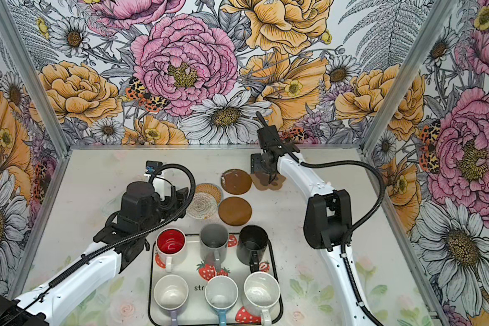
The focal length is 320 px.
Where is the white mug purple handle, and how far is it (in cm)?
(171, 292), 86.6 cm
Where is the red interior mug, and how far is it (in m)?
(170, 241), 0.949 m
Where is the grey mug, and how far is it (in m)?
(213, 242), 0.936 m
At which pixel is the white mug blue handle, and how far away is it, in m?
(220, 293), 0.862 m
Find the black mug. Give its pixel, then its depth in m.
(252, 243), 0.948 m
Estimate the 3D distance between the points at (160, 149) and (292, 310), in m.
0.748
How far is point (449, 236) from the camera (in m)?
0.873
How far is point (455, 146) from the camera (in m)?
0.855
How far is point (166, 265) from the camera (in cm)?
86.0
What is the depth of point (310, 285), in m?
0.895
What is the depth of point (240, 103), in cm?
113.9
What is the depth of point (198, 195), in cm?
107.5
